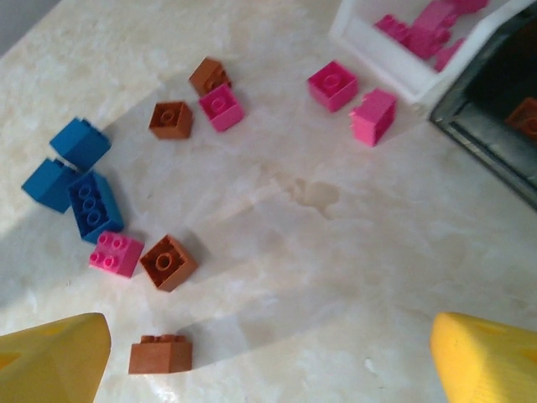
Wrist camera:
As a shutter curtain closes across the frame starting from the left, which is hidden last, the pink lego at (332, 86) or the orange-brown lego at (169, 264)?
The pink lego.
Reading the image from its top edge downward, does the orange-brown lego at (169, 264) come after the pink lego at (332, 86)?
Yes.
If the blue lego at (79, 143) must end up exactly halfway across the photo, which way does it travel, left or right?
Right.
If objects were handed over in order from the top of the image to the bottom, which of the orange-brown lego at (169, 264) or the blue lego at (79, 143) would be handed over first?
The blue lego.
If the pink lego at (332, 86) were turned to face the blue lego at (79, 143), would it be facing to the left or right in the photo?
Left.
